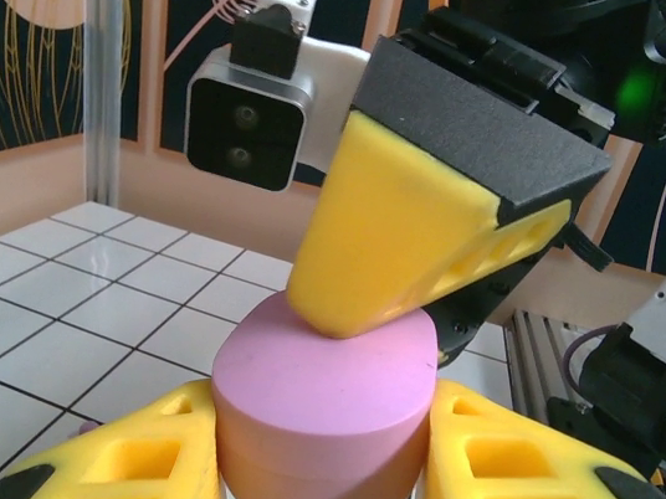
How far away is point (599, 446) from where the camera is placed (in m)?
0.445

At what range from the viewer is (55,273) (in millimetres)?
602

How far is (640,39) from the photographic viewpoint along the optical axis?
0.199 meters

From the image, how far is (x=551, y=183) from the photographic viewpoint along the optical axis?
92 mm

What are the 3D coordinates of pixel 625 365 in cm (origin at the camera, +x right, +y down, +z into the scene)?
(23.9, 9.5, 41.5)

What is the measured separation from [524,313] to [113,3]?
795 millimetres

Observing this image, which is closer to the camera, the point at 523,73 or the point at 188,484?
the point at 188,484

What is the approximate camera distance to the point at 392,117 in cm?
9.3

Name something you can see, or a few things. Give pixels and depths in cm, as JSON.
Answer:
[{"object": "pink-purple round plastic charging case", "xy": [323, 375], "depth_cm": 8.0}]

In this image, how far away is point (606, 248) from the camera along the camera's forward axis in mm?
711

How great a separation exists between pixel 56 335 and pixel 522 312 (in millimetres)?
638

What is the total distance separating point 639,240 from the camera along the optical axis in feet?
2.281

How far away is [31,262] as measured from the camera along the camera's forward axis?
0.614 meters

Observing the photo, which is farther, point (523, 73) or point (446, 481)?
point (523, 73)

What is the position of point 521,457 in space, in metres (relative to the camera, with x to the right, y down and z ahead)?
(0.027, 0.030, 0.073)

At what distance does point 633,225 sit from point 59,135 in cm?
85.4

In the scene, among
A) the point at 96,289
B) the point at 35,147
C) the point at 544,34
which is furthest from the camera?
the point at 35,147

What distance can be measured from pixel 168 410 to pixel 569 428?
21.30 inches
